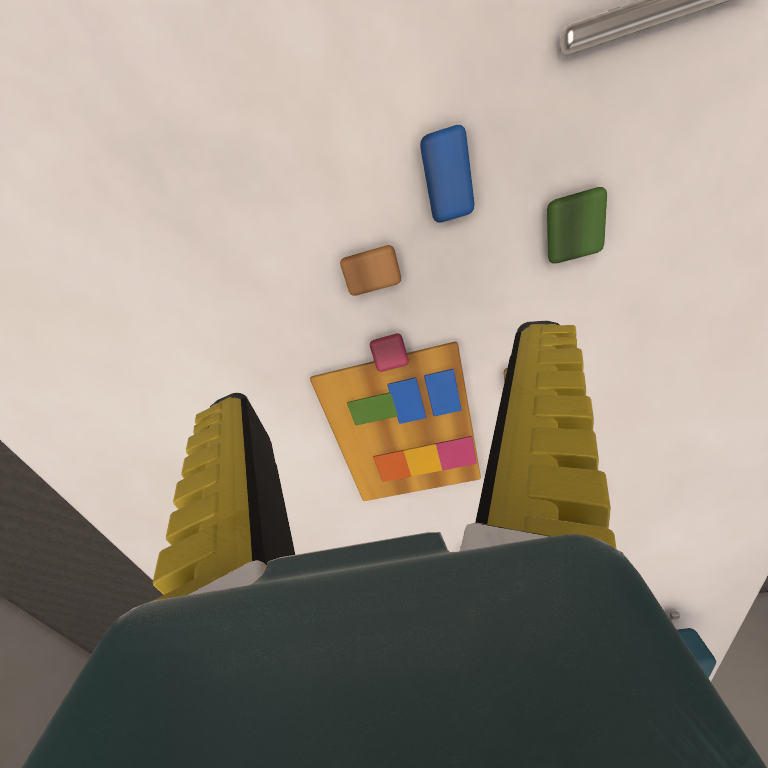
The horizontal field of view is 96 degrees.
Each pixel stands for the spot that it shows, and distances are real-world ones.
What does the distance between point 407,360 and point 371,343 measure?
4.0cm

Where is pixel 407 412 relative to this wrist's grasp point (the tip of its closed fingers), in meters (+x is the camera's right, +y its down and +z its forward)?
(0.027, 0.030, 0.241)

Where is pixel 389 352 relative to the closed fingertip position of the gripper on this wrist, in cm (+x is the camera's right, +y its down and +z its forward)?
(0.6, -3.3, 19.8)

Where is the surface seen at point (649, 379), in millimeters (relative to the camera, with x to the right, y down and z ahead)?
(289, -5, 372)

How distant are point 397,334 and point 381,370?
40 millimetres

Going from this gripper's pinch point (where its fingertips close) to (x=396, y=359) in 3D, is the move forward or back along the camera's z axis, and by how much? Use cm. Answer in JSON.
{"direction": "forward", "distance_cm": 20.0}

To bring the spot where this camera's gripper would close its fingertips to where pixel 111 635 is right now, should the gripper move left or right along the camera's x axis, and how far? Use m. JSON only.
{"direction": "left", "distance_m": 0.039}

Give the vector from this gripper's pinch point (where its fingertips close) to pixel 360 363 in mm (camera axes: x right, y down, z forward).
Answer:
(-24, -24, 220)

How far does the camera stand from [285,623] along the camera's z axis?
0.045 metres

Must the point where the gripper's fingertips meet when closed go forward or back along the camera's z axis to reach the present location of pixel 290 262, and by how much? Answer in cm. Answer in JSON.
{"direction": "forward", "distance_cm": 16.7}

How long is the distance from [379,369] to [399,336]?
0.039 metres

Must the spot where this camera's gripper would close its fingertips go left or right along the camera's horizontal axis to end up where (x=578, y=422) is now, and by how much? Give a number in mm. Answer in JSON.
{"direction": "right", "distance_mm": 45}

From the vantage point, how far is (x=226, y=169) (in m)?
0.271

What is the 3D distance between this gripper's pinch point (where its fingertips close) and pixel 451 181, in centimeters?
20.9

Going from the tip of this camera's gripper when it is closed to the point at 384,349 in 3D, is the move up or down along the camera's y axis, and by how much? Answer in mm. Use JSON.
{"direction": "up", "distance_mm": 36}

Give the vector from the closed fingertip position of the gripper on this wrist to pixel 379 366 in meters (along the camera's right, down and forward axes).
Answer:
(-0.004, -0.020, 0.203)

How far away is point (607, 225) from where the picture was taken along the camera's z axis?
0.962 feet

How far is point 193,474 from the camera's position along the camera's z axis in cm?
10.1

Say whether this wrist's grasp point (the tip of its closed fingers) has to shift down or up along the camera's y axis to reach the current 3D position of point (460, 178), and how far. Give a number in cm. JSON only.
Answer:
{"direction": "up", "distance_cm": 16.1}

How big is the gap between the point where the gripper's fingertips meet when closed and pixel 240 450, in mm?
59
